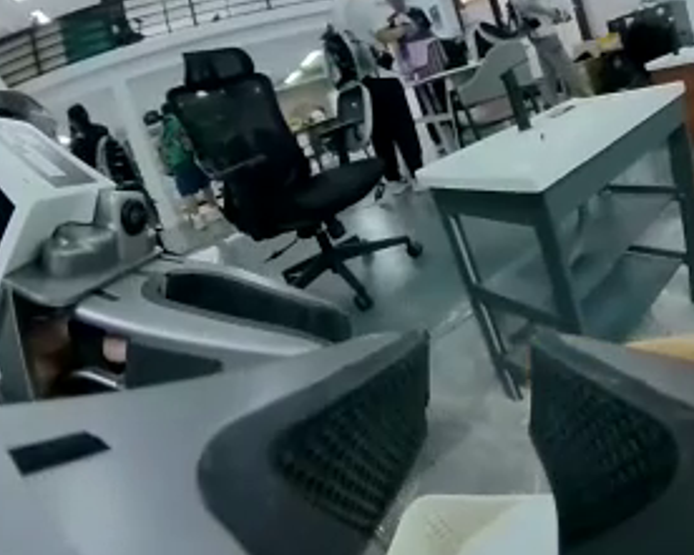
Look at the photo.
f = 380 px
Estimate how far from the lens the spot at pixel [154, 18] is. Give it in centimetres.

About 492.8 cm.

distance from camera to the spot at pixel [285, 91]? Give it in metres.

Close to 5.720 m.

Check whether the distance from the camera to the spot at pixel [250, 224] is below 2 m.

Yes.

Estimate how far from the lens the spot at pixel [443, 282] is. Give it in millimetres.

The camera is 1398 mm from the spot at pixel [443, 282].

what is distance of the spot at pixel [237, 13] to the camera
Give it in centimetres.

About 524.7 cm from the camera.

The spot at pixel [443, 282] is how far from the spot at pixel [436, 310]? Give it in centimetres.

Roughly 16.6 cm.

